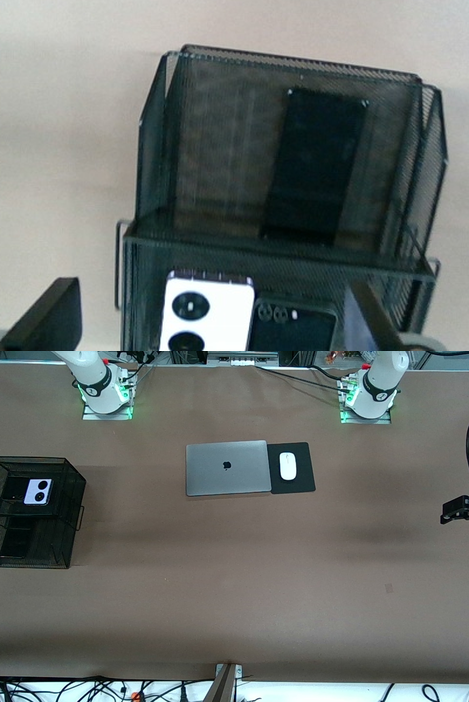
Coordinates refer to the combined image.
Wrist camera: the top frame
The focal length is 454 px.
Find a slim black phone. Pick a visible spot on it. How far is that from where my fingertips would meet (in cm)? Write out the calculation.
Where the fingertips would meet: at (217, 291), depth ≈ 16.4 cm
Slim black phone: at (314, 162), depth ≈ 48.0 cm
Forward = object depth - fingertip depth = 48.0 - 16.4 = 31.6 cm
Right of the fingertips ≈ 8.3 cm
Down from the fingertips ≈ -2.2 cm
Distance = √(forward² + right² + down²) = √(31.6² + 8.3² + (-2.2)²) = 32.7 cm
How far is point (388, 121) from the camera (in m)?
0.462
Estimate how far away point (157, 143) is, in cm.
42.2
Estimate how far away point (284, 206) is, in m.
0.496
